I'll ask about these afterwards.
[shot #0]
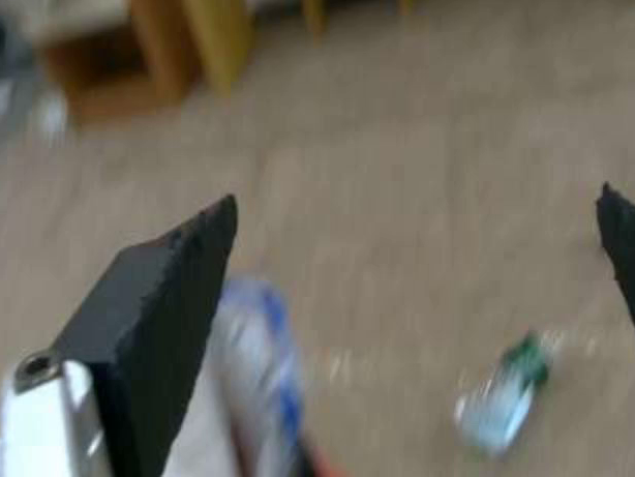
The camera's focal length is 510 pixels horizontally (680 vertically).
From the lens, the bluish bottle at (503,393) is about 0.70m away.
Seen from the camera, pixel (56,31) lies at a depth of 1.74m.
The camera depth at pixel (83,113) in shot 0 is 1.89m.
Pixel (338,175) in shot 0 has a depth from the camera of 1.27m.
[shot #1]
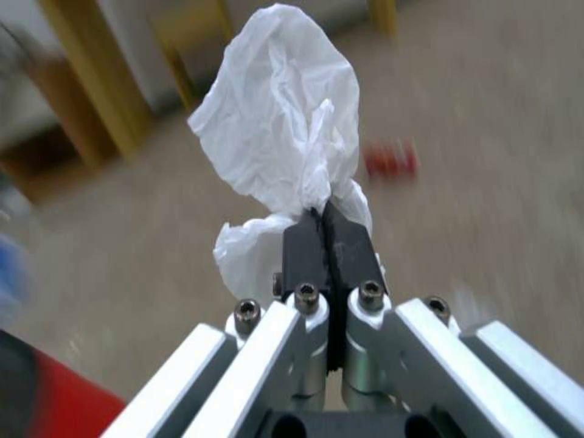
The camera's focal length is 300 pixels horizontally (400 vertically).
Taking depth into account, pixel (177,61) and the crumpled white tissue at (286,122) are 1.77m apart.
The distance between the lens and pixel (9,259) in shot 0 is 1.47m.
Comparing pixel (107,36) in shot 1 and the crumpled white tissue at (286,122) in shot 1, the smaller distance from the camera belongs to the crumpled white tissue at (286,122) in shot 1.
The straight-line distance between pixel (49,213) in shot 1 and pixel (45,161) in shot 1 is 0.41m.
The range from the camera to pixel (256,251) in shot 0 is 1.18m.
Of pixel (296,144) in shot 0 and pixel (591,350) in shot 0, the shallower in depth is pixel (591,350) in shot 0.
